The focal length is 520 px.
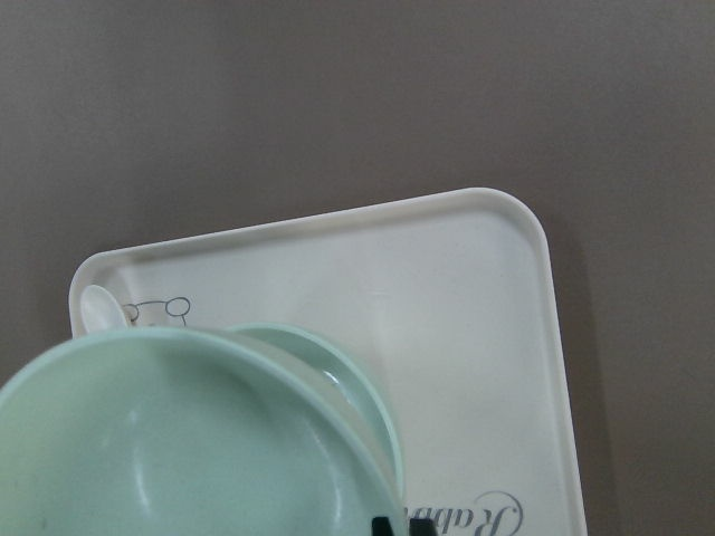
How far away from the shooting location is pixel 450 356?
0.275 metres

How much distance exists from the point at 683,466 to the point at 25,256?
1.418 feet

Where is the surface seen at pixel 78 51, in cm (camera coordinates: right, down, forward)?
(-19.4, -14.9, 35.7)

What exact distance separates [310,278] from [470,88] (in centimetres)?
13.6

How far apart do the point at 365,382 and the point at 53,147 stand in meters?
0.279

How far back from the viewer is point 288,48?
303 millimetres

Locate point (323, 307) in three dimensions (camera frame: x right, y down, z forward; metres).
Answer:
(-0.021, 0.024, 0.299)

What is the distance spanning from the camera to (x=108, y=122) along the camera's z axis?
34.9 cm

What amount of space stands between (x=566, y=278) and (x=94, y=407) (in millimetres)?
215

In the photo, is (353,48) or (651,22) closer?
(651,22)

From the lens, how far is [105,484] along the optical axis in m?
0.188

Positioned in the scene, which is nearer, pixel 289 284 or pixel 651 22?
pixel 651 22

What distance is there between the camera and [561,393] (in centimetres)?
25.6

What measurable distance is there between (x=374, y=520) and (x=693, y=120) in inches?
8.74

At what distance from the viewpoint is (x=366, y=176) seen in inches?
11.39

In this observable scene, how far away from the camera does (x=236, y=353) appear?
19.5 cm

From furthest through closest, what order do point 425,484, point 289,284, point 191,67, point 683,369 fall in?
point 191,67 > point 289,284 > point 425,484 > point 683,369

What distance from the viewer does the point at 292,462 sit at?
0.191m

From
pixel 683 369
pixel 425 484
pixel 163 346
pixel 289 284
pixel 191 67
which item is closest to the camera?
pixel 163 346

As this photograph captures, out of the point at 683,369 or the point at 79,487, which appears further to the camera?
the point at 683,369

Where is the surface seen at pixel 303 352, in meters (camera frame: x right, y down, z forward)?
(-0.032, 0.050, 0.298)

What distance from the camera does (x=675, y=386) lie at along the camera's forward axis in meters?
0.242

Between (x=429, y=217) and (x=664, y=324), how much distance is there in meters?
0.123
